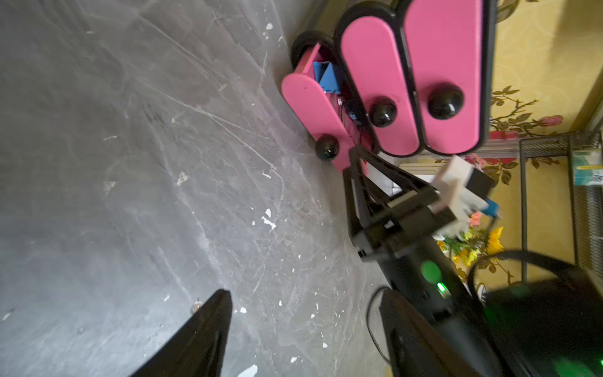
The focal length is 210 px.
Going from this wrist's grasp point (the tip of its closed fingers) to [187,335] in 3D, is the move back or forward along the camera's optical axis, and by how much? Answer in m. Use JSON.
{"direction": "back", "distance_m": 0.029}

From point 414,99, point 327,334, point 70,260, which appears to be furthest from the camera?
point 327,334

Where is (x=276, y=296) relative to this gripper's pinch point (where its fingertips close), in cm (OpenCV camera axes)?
(-3.1, 7.6, 15.5)

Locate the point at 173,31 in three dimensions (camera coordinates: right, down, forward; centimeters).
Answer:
(-9.7, -10.7, 15.8)

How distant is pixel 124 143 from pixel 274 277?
188mm

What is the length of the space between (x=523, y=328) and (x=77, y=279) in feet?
0.906

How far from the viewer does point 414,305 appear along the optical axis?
0.175 m

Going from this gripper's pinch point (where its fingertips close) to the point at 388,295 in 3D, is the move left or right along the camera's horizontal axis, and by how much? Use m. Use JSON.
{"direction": "right", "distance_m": 0.036}

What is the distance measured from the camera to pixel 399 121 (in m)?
0.253

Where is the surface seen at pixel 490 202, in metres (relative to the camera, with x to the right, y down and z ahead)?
(0.187, 0.018, 0.209)

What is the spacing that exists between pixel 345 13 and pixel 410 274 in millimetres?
220

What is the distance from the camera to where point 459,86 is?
7.58 inches

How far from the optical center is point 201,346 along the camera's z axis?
7.1 cm

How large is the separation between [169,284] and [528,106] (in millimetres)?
820

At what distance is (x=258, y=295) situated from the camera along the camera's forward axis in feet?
0.753

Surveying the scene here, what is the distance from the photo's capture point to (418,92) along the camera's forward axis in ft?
0.702

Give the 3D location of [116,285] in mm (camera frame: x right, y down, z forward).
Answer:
(-123, 64, 139)

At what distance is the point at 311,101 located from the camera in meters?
0.227

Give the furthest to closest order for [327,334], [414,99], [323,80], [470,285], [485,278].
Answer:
[485,278] → [327,334] → [323,80] → [414,99] → [470,285]

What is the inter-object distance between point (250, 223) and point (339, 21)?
20.0cm

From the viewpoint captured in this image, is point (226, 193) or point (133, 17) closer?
point (133, 17)

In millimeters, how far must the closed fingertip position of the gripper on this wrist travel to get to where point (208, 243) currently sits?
122

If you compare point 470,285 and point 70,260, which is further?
point 470,285

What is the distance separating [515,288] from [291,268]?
206 mm

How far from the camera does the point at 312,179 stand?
0.968 ft

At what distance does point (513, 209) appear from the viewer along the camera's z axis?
0.609 metres

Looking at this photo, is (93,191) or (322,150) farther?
(322,150)
